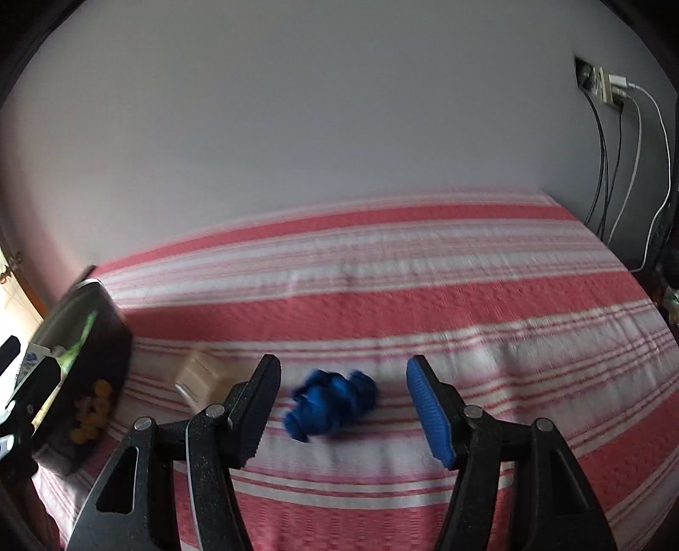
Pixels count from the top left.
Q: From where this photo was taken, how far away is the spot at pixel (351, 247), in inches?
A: 11.4 inches
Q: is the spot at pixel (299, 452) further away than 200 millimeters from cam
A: no
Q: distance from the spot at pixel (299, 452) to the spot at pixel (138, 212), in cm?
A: 53.5 centimeters
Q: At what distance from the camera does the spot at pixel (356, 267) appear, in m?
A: 0.258 meters
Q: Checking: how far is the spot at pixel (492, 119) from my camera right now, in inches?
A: 11.7 inches
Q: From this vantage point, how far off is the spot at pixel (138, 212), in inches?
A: 15.4 inches
